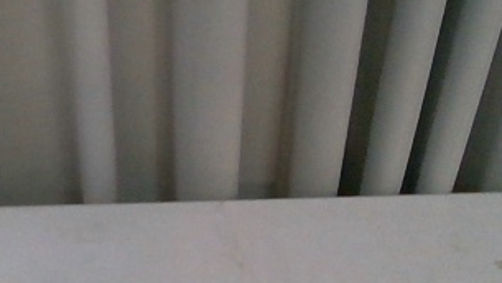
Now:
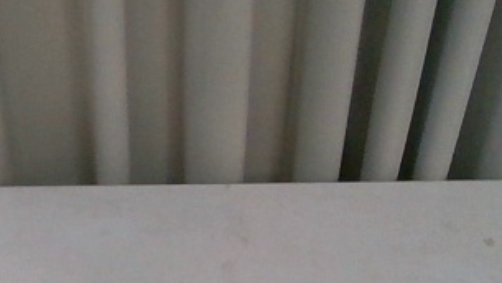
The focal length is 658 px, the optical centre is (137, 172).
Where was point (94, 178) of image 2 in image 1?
[79, 196]
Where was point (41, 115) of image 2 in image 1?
[22, 129]
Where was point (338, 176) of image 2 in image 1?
[337, 191]
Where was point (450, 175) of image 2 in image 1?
[456, 187]
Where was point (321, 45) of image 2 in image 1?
[320, 53]
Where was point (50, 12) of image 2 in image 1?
[28, 20]
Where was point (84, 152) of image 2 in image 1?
[68, 168]
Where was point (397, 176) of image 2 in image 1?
[400, 190]
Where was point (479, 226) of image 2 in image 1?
[490, 246]
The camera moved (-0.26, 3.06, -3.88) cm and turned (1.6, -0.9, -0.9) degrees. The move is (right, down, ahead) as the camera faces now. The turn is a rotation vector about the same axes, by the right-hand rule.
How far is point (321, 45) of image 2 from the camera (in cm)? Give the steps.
In image 1: (320, 53)
Lens distortion: small
With the camera's turn undone = (320, 53) rotated by (-1.6, 0.9, 0.9) degrees = (332, 74)
Shift in y = 74 - 45 = 29 px
Pixels from centre = 74 - 172 = -98 px
Depth = (focal length * move down - pixels from centre * move ahead) / shift = (658 * 3.06 - (-98) * (-3.88)) / 29 = (2013.48 - 380.24) / 29 = 1633.24 / 29 = 56.3 cm
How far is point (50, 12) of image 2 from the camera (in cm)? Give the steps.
In image 1: (28, 20)
Lens distortion: small
With the camera's turn undone = (28, 20) rotated by (-1.6, 0.9, 0.9) degrees = (41, 38)
Shift in y = 38 - 12 = 26 px
Pixels from centre = 38 - 172 = -134 px
Depth = (focal length * move down - pixels from centre * move ahead) / shift = (658 * 3.06 - (-134) * (-3.88)) / 26 = (2013.48 - 519.92) / 26 = 1493.56 / 26 = 57.4 cm
